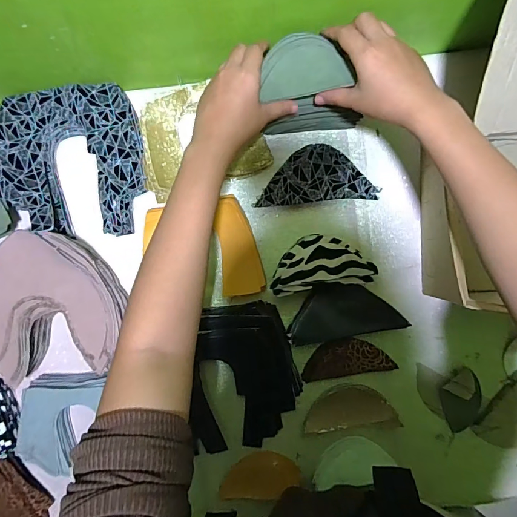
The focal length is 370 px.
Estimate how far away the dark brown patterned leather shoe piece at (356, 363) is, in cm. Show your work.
Edges: (301, 378), (397, 364)
Real size ≈ 12.9 cm
Size in the image = √((397 − 301)² + (378 − 364)²) = 97 px
Depth = focal length × real size ÷ size in the image = 370 × 12.9 ÷ 97 = 49.2 cm
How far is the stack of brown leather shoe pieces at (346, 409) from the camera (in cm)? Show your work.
Edges: (303, 425), (399, 417)
Real size ≈ 12.9 cm
Size in the image = √((399 − 303)² + (425 − 417)²) = 96 px
Depth = focal length × real size ÷ size in the image = 370 × 12.9 ÷ 96 = 49.7 cm
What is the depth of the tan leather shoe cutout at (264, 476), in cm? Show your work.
Edges: (222, 480), (300, 480)
Real size ≈ 10.6 cm
Size in the image = 300 − 222 = 78 px
Depth = focal length × real size ÷ size in the image = 370 × 10.6 ÷ 78 = 50.3 cm
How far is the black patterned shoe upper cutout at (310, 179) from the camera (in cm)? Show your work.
Edges: (256, 200), (381, 190)
Real size ≈ 16.5 cm
Size in the image = √((381 − 256)² + (200 − 190)²) = 125 px
Depth = focal length × real size ÷ size in the image = 370 × 16.5 ÷ 125 = 48.8 cm
